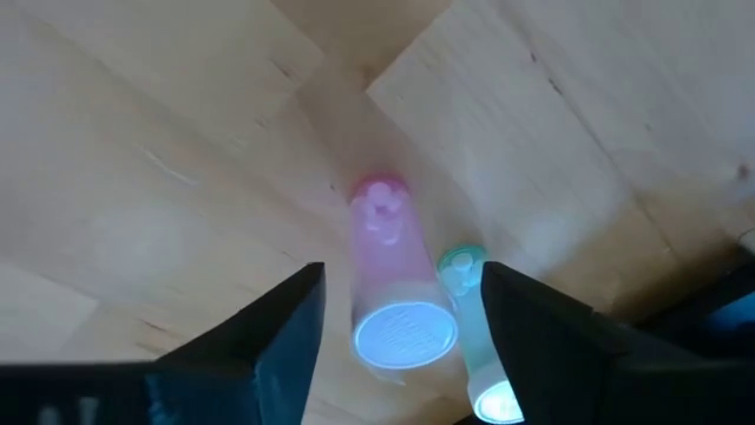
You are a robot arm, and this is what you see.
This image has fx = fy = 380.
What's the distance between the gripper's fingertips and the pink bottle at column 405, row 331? Around 1.7 centimeters.
